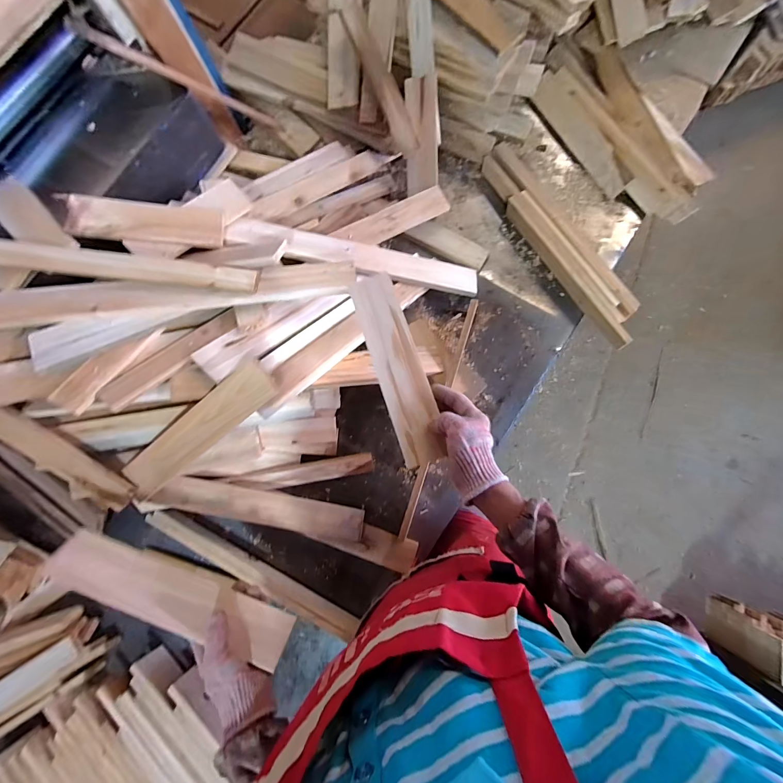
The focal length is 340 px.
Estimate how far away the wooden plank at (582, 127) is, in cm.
82.1
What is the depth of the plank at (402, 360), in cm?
51.2
